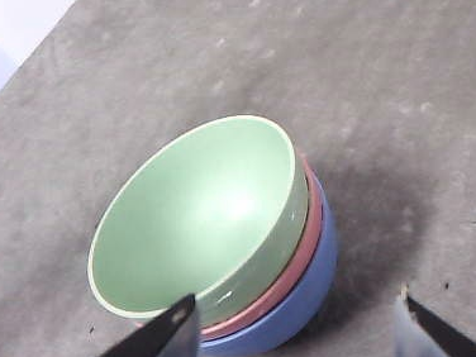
Query: Is it false that the red bowl @ (310, 244) sits left of the photo's centre?
Result: yes
Query: Scanning this image left to right, as in English, would you reach the red bowl @ (310, 244) before or after the centre?
Result: after
